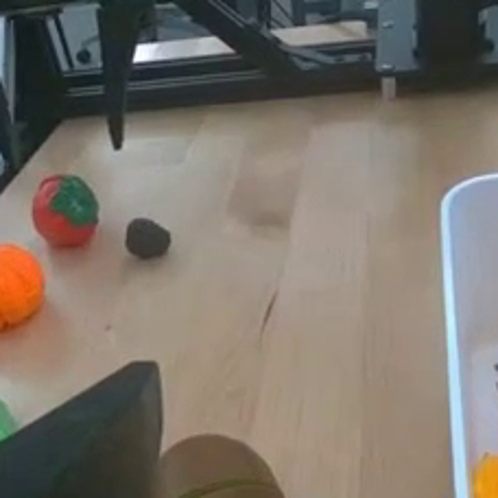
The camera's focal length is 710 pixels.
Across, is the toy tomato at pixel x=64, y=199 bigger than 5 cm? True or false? False
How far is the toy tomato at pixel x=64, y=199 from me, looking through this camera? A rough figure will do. 44 cm
